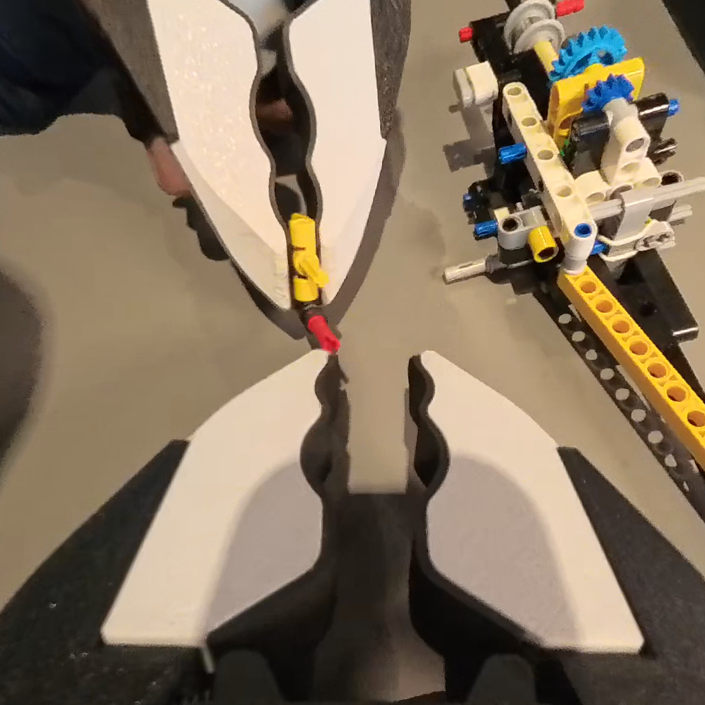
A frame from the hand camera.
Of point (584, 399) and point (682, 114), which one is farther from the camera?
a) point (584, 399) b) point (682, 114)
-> b) point (682, 114)
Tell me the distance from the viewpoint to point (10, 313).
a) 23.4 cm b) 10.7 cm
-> a) 23.4 cm
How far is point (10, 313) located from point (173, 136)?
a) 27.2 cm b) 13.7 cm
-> b) 13.7 cm
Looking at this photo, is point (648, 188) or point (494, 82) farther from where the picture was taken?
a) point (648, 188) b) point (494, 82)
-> b) point (494, 82)
